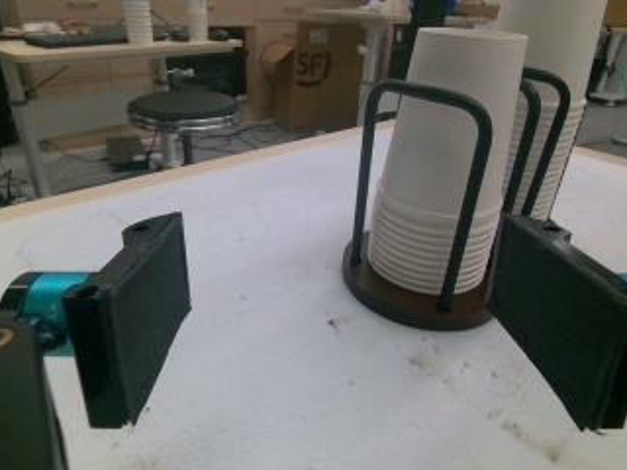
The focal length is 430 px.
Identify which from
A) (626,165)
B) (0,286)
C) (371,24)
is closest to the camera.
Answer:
(0,286)

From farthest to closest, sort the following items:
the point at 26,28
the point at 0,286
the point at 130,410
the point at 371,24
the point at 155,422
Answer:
the point at 371,24 → the point at 26,28 → the point at 0,286 → the point at 155,422 → the point at 130,410

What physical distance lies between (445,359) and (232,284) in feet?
0.445

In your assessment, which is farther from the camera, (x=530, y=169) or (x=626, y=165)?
(x=626, y=165)

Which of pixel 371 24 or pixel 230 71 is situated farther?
pixel 230 71

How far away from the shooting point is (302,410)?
0.195 metres

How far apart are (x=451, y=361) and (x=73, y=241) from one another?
270 mm

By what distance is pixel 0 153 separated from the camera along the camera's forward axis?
206.9cm

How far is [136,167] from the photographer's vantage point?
2068 mm

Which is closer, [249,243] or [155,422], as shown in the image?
[155,422]

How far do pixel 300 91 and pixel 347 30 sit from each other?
1.460 ft

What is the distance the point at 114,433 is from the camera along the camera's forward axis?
17.8cm

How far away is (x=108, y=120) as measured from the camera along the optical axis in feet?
5.511

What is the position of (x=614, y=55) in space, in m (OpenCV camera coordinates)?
(2.664, -1.591, 3.816)

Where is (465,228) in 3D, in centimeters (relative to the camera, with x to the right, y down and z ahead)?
(7.7, -0.3, 21.7)

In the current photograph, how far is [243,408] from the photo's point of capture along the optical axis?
193 mm

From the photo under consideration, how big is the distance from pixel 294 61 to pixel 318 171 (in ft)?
7.459

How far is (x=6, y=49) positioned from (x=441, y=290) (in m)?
1.383

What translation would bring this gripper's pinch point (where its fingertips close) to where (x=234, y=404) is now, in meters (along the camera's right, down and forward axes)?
(-0.043, 0.071, 0.081)

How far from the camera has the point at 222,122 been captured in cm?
115.0

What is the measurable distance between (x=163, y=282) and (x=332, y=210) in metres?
0.296

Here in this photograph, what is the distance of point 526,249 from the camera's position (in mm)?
95

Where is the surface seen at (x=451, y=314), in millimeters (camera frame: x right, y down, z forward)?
(78, 45, 244)

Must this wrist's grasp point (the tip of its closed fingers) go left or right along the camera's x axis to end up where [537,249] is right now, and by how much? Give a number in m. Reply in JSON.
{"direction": "right", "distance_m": 0.040}

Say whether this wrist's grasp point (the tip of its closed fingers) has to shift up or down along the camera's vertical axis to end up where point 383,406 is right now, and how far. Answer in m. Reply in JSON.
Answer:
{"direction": "down", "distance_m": 0.073}

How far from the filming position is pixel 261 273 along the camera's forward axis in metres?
0.288

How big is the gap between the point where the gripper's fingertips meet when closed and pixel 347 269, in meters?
0.165
